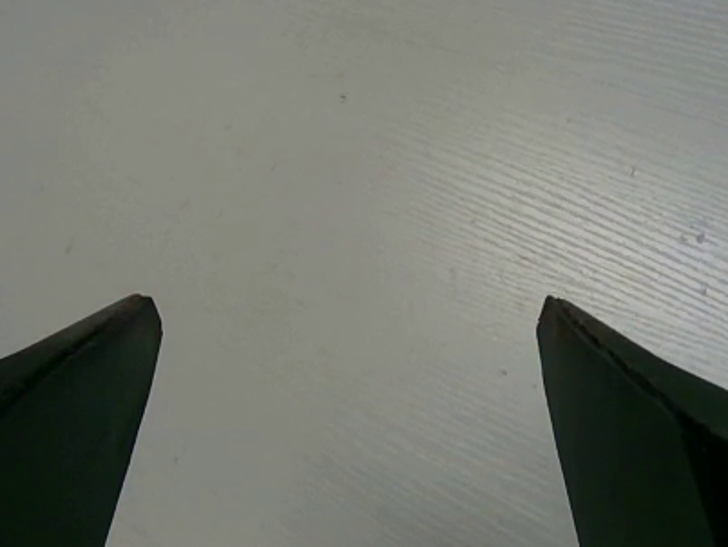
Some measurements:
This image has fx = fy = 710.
[request] How far is the surface at (334,249) from where the picture was taken?
[reply] 14.1 in
[request] Find the distance between the surface at (147,172) and the camera.
[reply] 16.2 in
[request] Estimate the camera's range to the surface at (169,111).
[reply] 16.3 in
